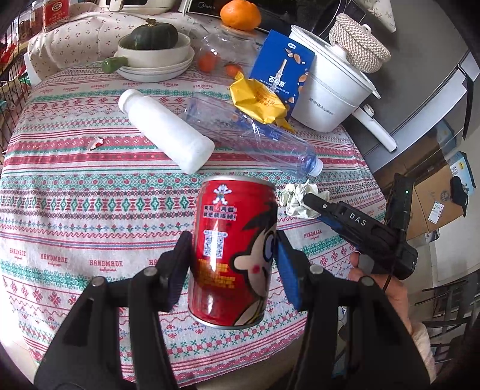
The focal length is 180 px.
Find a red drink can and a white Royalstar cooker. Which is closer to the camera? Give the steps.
Red drink can: at (232, 255), depth: about 8.6 cm
White Royalstar cooker: at (326, 99), depth: about 29.3 cm
Compare the depths: 8.6 < 29.3
Closer to the camera: red drink can
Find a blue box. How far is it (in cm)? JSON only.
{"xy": [281, 69], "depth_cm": 24.8}
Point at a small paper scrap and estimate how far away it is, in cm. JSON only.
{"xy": [96, 143], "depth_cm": 20.3}
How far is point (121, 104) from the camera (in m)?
0.216
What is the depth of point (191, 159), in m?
0.208
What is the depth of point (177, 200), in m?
0.217
